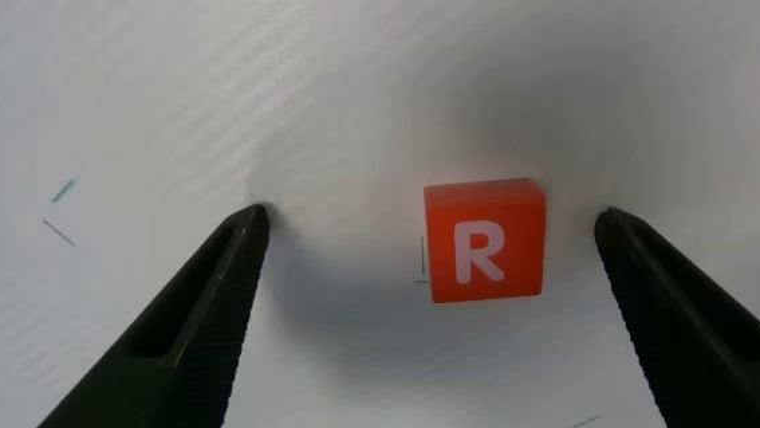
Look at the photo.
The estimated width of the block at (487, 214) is 29 mm.
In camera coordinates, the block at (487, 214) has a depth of 106 mm.
